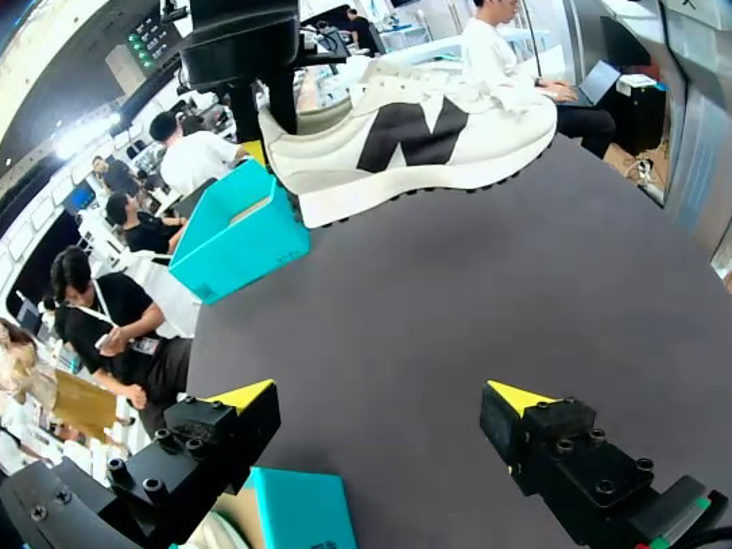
Is pixel (607, 194) more than 90 cm from where the picture was taken?
Options: Yes | No
No
Depth to pixel (387, 443), please.
Options: 59.0 cm | 14.3 cm | 29.1 cm
29.1 cm
Quick one: depth of pixel (268, 461)?
Options: 20.0 cm | 52.0 cm | 32.2 cm
32.2 cm
